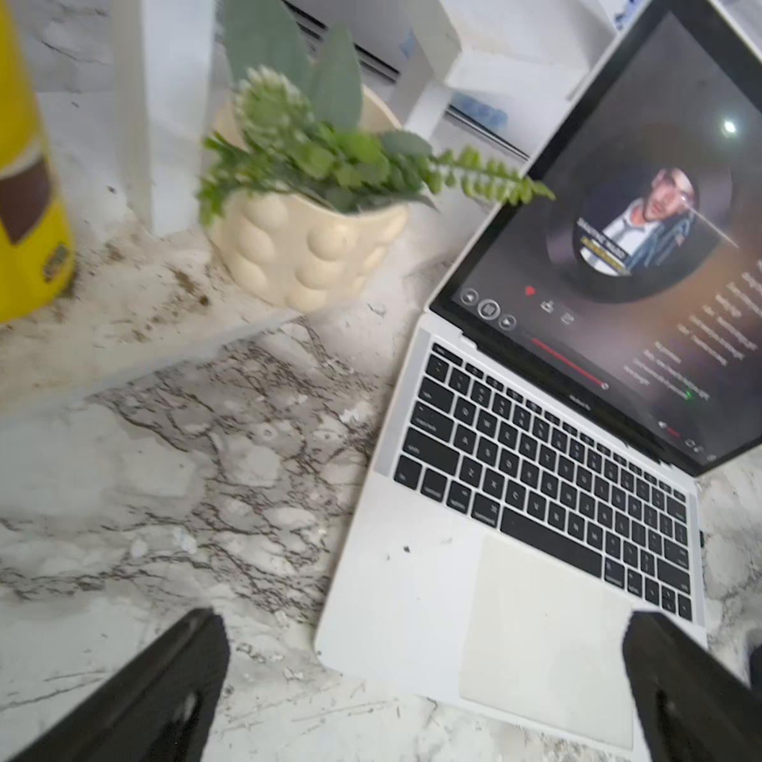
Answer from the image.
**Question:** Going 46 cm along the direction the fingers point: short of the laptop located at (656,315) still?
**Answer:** no

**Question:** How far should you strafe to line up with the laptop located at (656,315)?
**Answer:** right by 15.4 cm

